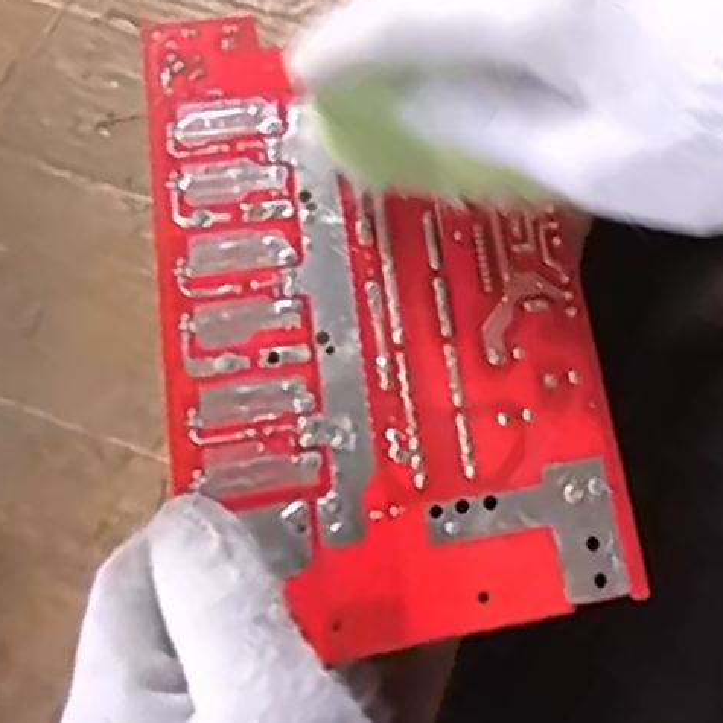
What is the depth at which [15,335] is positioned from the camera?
1.244 ft

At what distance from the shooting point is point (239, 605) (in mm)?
274

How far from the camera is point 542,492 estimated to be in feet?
0.990

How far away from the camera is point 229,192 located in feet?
1.040

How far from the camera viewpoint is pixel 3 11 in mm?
394

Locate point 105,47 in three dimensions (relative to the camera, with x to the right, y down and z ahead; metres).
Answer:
(-0.099, -0.123, 0.386)

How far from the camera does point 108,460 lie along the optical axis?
369 mm

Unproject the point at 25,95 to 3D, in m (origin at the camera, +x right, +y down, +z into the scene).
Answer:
(-0.128, -0.104, 0.388)

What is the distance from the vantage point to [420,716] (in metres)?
0.350

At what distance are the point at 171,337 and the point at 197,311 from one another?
10 millimetres

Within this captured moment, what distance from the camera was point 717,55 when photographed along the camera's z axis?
20.6cm

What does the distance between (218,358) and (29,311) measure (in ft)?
0.351

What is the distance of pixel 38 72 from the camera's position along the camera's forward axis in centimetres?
38.8

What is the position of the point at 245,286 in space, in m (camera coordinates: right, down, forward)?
(-0.034, -0.024, 0.311)
